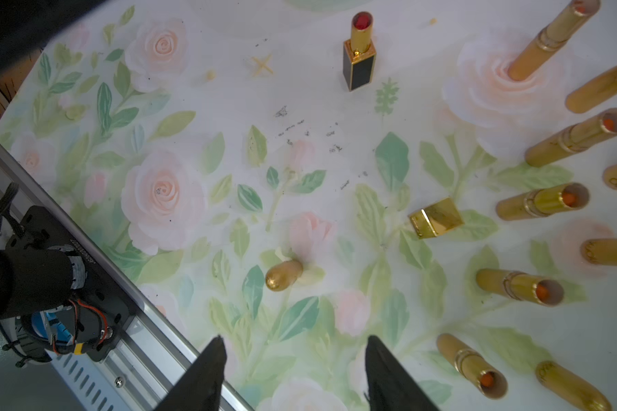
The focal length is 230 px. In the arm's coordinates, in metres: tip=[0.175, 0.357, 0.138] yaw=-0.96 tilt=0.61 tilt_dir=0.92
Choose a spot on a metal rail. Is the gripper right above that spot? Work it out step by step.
Metal rail: pixel (111, 268)
Where the gripper would land: (323, 288)
Gap right in the image ≈ -0.241 m
Gap up in the image ≈ 0.011 m
Image right, in the arm's axes = (cos(yaw), sin(yaw)) = (cos(-0.96), sin(-0.96)) = (0.574, -0.819)
Image up, in the arm's axes = (-sin(yaw), cos(yaw)) = (0.819, 0.574)
Move = gap right × image right + gap up × image up = -0.241 × (0.574, -0.819) + 0.011 × (0.819, 0.574) = (-0.129, 0.204) m
New position = tip + move = (0.175, 0.357) + (-0.129, 0.204) = (0.046, 0.561) m
Length of the move = √((-0.129)² + 0.204²) = 0.241 m
Lined up (within 0.02 m)? 0.241 ≥ 0.02, so no
